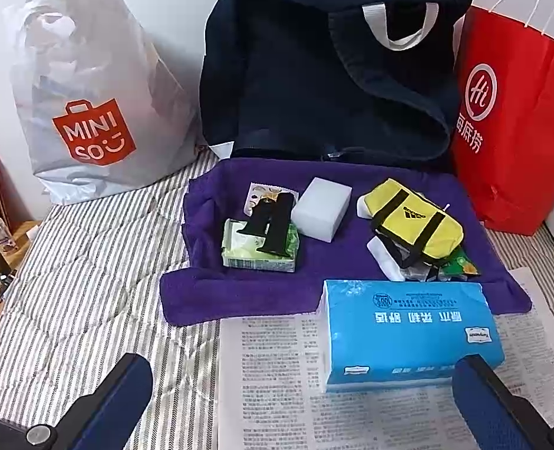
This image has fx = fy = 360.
| the point at [306, 235] depth value (centimeters) | 41.9 |
| range the point at [134, 207] to the point at [243, 406] (centimeters) | 30.6 |
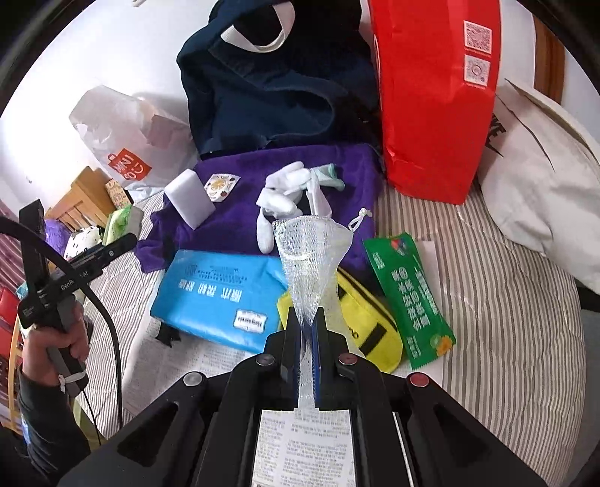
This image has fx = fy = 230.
| the point at [128, 306] depth value (centimeters) | 29.2 |
| range the point at [128, 306] to the point at [250, 257] (centimeters) | 26.8 |
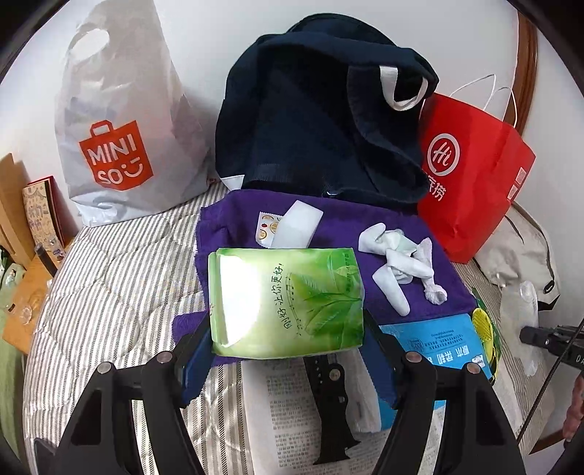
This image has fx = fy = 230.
| the point at [213, 131] depth value (centimeters) | 35.8 |
| range the point at [213, 131] to the point at [288, 178] (centimeters) | 19.5 |
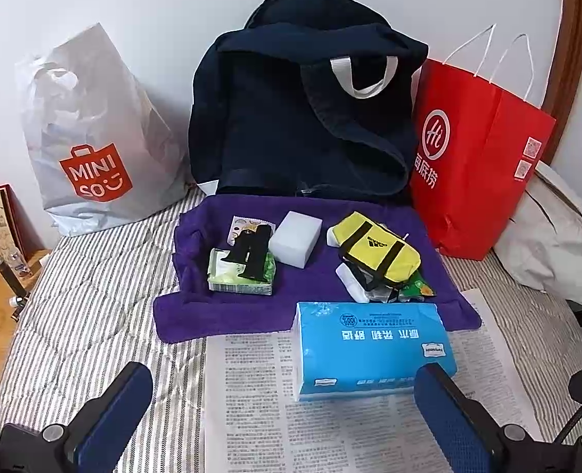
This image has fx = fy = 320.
| the point at [348, 155] depth value (centimeters) | 51.7 |
| range the point at [187, 344] to the point at [481, 283] (centimeters) | 43.5 |
